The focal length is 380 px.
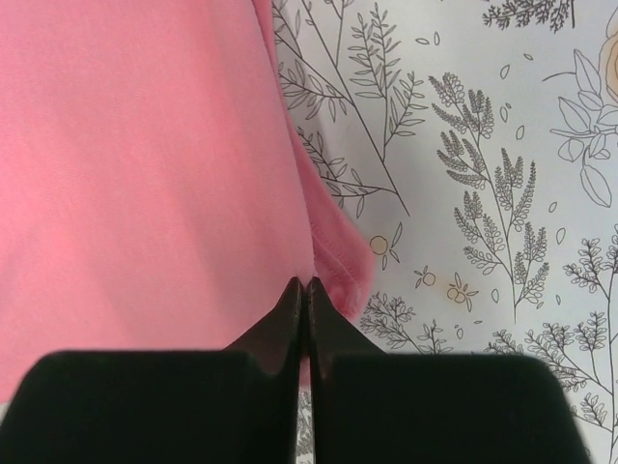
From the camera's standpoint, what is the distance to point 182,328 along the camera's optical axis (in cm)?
17.6

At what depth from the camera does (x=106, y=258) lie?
17.0 cm

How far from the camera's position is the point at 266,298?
16.8 centimetres

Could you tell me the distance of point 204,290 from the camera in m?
0.17

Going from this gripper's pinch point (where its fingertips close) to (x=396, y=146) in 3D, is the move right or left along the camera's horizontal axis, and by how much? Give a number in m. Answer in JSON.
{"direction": "right", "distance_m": 0.038}

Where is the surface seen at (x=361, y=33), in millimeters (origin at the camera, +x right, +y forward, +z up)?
(21, 150, 81)

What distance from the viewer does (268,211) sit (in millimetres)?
157

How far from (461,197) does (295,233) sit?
7.2 centimetres

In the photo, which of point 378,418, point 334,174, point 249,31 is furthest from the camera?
point 334,174

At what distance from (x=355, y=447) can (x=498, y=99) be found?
0.519ft

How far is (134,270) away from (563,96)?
0.636ft

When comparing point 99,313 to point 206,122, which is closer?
point 206,122

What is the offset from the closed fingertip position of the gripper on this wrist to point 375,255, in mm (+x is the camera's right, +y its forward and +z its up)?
(31, 21, 10)

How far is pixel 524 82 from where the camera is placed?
14.8 centimetres

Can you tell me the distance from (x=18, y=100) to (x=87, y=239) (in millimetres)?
63

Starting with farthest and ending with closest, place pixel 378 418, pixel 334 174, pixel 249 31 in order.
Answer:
pixel 334 174, pixel 249 31, pixel 378 418

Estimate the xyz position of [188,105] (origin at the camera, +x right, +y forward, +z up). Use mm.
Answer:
(-49, 153, 53)

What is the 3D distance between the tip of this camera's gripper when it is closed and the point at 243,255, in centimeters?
3.3

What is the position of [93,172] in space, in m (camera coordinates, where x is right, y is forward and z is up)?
(-0.093, 0.161, 0.027)

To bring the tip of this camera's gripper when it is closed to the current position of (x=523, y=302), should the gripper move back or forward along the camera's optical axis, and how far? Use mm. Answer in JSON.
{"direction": "forward", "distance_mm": 20}

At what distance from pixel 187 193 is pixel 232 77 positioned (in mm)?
51

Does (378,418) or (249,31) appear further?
(249,31)

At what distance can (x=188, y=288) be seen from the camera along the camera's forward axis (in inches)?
6.73

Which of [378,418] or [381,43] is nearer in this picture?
[378,418]

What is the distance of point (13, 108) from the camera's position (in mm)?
156

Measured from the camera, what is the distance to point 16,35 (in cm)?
14.9

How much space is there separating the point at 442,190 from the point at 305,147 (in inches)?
2.41
